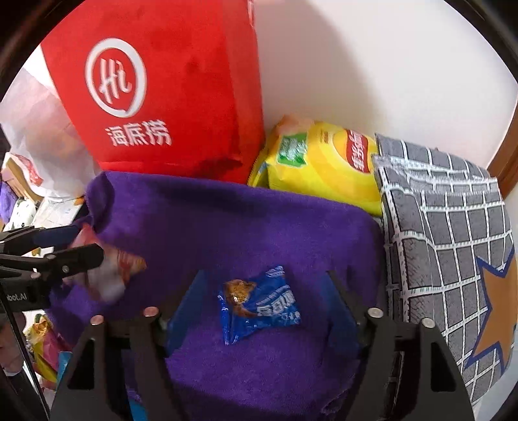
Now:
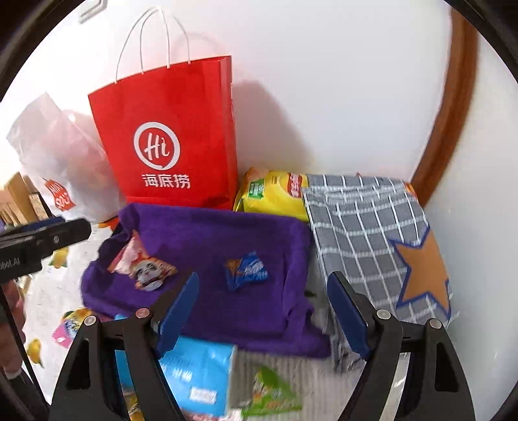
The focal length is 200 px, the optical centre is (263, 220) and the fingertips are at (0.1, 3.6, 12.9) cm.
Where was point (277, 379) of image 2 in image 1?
out of view
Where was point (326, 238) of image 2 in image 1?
[420, 265]
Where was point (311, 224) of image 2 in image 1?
[396, 228]
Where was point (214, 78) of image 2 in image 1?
out of view
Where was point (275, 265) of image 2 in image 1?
[316, 302]
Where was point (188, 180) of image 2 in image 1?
[166, 131]
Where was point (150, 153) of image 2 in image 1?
[107, 90]
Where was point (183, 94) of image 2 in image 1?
out of view
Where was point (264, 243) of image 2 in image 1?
[301, 250]
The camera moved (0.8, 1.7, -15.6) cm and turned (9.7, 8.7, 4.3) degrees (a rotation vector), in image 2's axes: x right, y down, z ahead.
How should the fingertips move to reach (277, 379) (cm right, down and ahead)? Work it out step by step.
In image 1: out of view, so can't triangulate
Depth by eye ≈ 17.1 cm
Right of the camera ≈ 1.6 cm
Down from the camera ≈ 17.8 cm
From the fingertips = (right, down, depth) - fingertips = (1.6, 17.8, 17.1) - (0.1, 3.6, 12.9) = (1.5, 14.2, 4.2) cm
Is that point where the fingertips would close? no
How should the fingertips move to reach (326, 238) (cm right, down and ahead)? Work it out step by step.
In image 1: (420, 265)
Lens distortion: too large to triangulate
Depth by eye ≈ 27.3 cm
Right of the camera ≈ 9.0 cm
Down from the camera ≈ 2.6 cm
From the fingertips = (right, down, depth) - fingertips = (9.0, 2.6, 27.3) - (0.1, 3.6, 12.9) = (8.9, -1.0, 14.4) cm
Is that point where the fingertips would close? no
